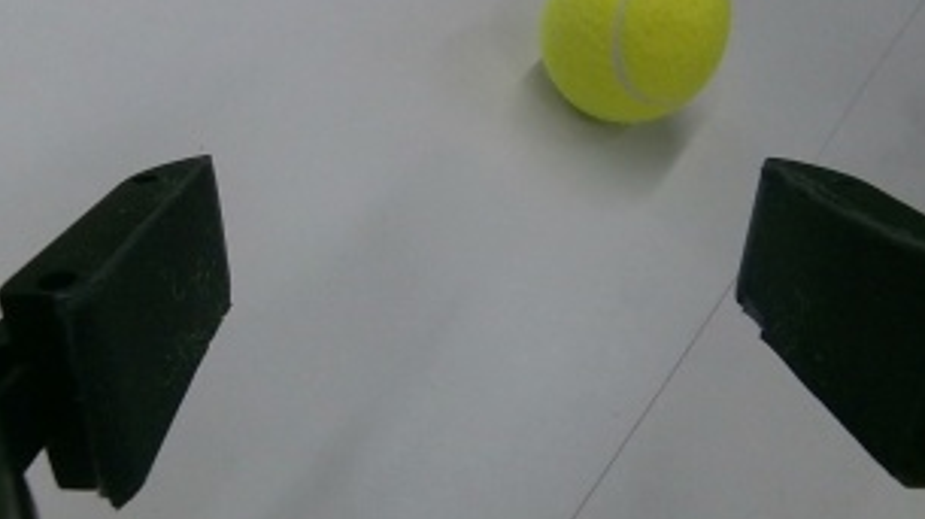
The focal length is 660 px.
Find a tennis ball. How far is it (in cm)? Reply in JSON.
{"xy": [638, 16], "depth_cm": 21.0}
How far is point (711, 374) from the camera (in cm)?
21.1
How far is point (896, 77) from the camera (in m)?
0.314
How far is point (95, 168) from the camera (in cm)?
20.9
